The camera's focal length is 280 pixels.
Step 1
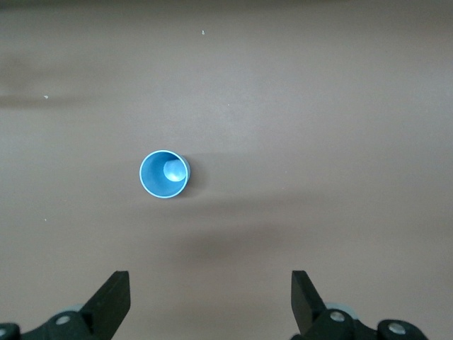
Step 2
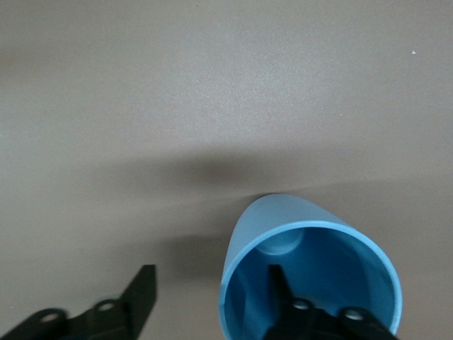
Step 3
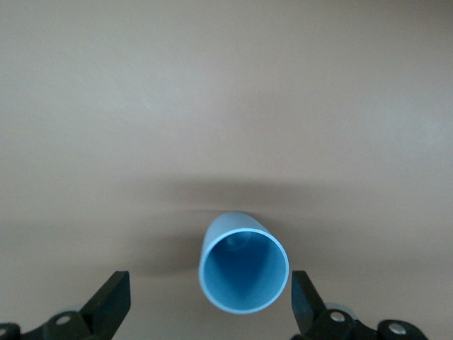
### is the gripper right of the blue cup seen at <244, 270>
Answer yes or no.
no

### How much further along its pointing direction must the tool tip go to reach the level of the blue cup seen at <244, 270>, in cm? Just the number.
13.3

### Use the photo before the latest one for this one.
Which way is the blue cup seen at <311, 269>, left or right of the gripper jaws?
right

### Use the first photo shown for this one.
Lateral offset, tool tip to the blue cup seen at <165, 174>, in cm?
left by 11.7

